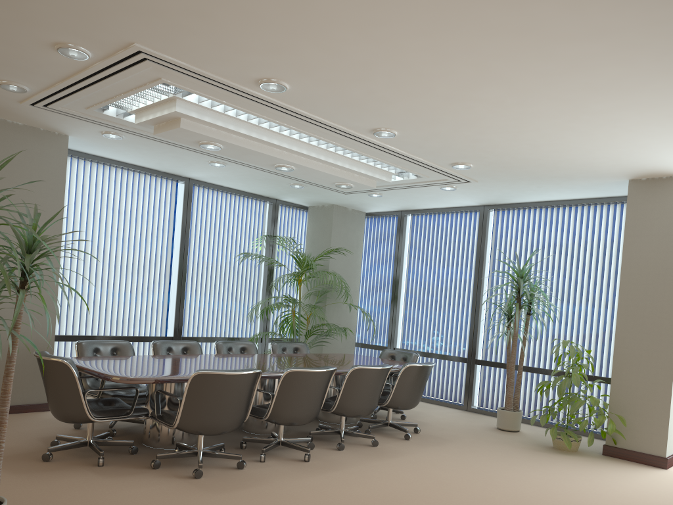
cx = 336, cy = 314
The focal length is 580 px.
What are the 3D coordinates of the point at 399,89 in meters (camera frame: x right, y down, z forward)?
(0.46, -1.65, 4.25)

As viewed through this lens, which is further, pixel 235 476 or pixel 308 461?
pixel 308 461

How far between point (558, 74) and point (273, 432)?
3.95 meters

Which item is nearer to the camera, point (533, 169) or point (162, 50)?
point (162, 50)

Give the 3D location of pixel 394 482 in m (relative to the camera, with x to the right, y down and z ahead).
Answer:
(0.48, 1.39, 4.79)

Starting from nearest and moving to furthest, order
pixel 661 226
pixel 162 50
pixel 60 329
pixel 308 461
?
pixel 162 50, pixel 308 461, pixel 661 226, pixel 60 329

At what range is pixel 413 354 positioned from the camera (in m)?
7.74

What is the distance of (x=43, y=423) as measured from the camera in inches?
230

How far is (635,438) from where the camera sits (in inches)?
244

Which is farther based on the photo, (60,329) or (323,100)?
(60,329)

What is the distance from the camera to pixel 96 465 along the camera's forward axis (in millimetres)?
4618

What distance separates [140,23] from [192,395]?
2561 millimetres

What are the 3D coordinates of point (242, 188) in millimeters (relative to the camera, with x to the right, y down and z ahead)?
(-1403, -1883, 8680)

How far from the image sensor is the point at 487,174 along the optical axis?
6.62 m

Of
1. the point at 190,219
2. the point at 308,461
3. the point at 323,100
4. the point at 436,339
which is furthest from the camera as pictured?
the point at 436,339

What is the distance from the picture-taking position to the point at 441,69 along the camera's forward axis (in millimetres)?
3841

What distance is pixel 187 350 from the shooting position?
683cm

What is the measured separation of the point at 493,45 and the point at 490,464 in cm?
379

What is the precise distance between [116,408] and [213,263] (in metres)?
4.06

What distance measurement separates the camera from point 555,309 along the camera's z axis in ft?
25.8

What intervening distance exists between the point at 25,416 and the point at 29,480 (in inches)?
86.6

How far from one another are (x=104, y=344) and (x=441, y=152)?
401cm

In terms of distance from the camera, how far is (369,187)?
6977mm
